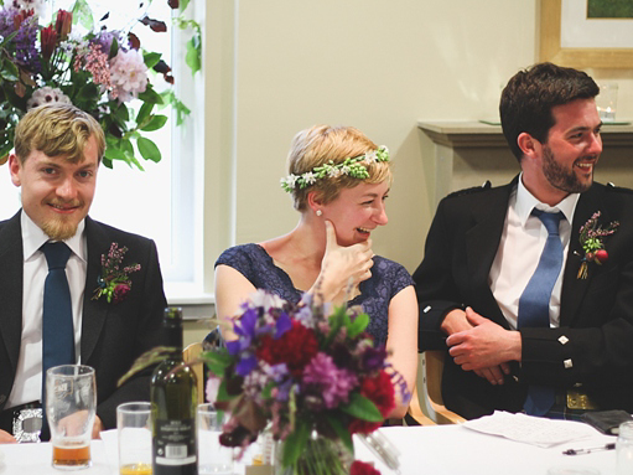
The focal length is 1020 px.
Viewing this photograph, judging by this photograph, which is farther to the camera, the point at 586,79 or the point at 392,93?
the point at 392,93

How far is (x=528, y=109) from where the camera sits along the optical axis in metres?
3.40

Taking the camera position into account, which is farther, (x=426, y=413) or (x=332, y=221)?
(x=426, y=413)

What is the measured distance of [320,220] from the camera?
3059 mm

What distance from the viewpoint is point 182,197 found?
4.24 m

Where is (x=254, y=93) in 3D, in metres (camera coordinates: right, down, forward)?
(-0.24, -0.55, 3.94)

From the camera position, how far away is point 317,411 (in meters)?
1.52

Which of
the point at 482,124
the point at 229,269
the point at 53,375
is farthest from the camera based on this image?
the point at 482,124

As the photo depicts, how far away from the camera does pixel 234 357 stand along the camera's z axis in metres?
1.60

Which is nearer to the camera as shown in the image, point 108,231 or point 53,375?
point 53,375

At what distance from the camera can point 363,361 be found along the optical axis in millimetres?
1544

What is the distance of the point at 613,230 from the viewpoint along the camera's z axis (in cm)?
329

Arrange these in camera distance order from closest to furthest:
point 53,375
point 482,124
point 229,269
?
point 53,375
point 229,269
point 482,124

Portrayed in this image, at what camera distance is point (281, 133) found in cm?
396

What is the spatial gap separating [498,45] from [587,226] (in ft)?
3.58

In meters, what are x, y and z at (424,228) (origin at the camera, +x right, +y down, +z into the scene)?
(0.43, -0.03, 4.10)

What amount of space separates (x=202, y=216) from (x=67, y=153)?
4.08 ft

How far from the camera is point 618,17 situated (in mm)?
4131

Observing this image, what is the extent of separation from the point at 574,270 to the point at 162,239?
1788mm

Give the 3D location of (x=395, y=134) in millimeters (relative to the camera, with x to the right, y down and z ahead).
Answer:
(315, -409, 4057)

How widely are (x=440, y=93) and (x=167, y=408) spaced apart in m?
2.56

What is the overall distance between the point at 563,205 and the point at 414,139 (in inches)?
34.2

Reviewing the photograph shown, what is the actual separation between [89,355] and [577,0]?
243 centimetres
